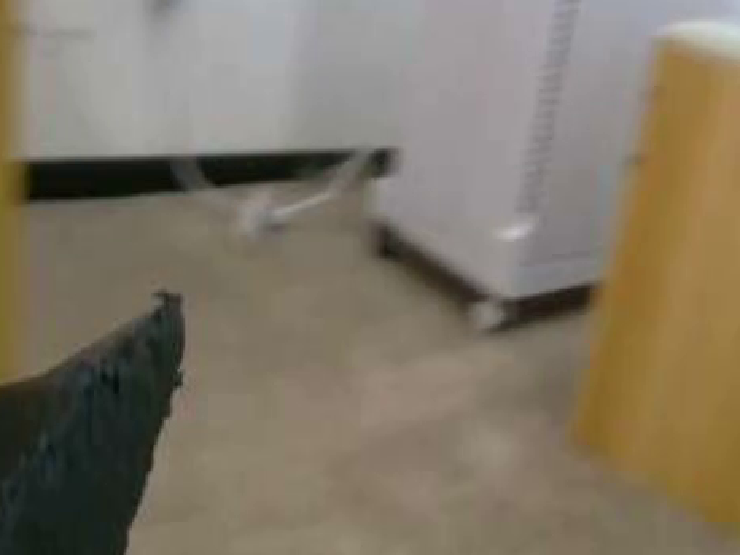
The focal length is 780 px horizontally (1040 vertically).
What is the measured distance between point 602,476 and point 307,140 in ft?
2.954

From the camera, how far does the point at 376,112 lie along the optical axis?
69.40 inches

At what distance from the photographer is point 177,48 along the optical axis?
139.9cm

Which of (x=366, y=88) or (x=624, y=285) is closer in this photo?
(x=624, y=285)

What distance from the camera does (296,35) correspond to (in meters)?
1.564

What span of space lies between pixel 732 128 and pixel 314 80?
38.48 inches

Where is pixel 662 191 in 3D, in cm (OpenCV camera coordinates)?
(33.5, -7.4, 85.6)

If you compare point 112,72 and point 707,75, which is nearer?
point 707,75

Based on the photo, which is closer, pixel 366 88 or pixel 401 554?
pixel 401 554

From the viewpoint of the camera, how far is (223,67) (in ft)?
4.823

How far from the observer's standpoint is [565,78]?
45.75 inches

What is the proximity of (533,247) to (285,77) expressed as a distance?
0.616m

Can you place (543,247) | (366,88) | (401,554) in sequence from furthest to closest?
(366,88), (543,247), (401,554)

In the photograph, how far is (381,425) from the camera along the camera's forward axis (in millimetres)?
971

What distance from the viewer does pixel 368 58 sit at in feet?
5.614

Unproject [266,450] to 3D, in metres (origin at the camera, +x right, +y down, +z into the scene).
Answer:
(-0.114, 0.148, 0.886)

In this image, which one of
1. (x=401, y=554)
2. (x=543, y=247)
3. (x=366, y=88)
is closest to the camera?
(x=401, y=554)

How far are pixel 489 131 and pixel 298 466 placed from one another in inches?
20.89

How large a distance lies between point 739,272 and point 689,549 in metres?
0.257

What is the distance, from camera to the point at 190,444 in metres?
0.866

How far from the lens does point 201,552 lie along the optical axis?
29.29 inches

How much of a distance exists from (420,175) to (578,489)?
508 millimetres

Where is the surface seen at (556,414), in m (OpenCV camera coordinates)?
(0.269, 0.147, 1.084)
